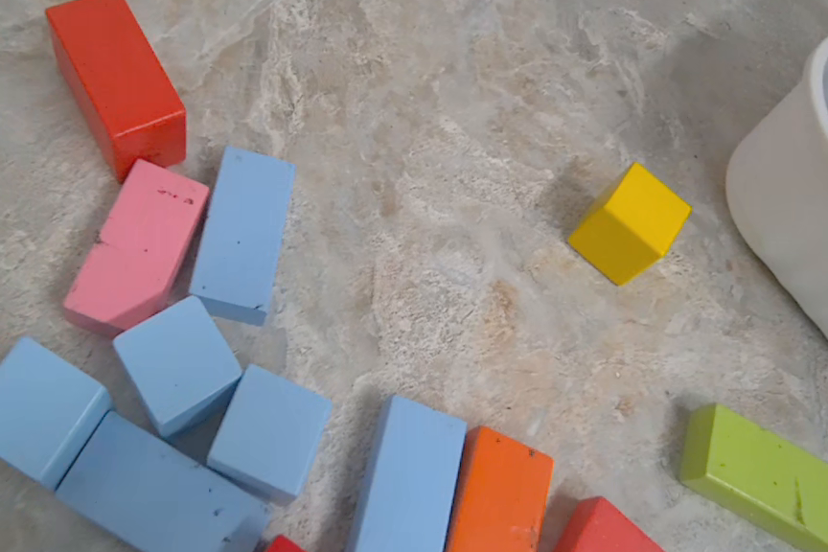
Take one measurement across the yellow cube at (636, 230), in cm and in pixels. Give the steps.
Actual size: about 3.1 cm
Edges: (599, 199), (663, 254)
Apparent size = sqrt((663 - 599)^2 + (254 - 199)^2) = 84 px
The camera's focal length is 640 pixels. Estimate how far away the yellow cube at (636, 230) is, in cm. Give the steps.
Distance = focal length * actual size / apparent size = 640 * 3.1 / 84 = 23.6 cm
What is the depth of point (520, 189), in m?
0.277
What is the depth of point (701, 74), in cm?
32.7
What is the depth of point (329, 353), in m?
0.231
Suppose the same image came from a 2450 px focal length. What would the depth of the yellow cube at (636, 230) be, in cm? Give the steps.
Distance = focal length * actual size / apparent size = 2450 * 3.1 / 84 = 90.4 cm
